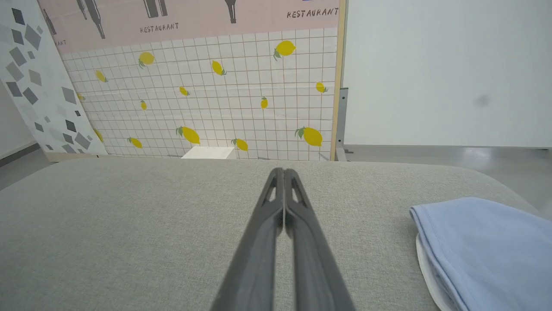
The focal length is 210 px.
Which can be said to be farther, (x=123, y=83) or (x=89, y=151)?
(x=89, y=151)

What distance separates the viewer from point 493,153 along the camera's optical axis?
1009 millimetres

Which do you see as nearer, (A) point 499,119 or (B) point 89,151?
(A) point 499,119

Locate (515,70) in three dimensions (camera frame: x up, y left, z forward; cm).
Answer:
(34.7, -98.0, 82.7)

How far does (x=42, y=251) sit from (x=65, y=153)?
140.3cm

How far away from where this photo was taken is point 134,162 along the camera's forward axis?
0.510m

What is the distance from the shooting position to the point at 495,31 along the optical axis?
0.780 metres

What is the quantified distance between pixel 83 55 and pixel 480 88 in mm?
1763

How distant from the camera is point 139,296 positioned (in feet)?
0.722

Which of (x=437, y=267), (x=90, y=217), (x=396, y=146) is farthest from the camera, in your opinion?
(x=396, y=146)

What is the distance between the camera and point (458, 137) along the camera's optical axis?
1.005 meters

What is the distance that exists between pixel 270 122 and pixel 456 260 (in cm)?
79.5

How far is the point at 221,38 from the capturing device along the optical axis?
805 mm

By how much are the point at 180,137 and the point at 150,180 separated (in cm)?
70.2

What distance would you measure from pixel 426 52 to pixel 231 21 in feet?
2.581

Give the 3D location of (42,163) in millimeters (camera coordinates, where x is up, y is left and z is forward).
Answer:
(-58, 1525, 1308)

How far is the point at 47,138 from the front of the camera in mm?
1229

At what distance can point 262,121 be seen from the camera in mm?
940

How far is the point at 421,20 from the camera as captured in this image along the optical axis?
0.811 meters

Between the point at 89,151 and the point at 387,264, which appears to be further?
the point at 89,151

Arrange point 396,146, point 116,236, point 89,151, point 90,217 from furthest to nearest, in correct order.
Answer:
point 89,151, point 396,146, point 90,217, point 116,236

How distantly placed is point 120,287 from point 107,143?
1232 millimetres

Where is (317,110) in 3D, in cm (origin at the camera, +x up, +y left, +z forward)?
(17.9, -16.5, 87.4)
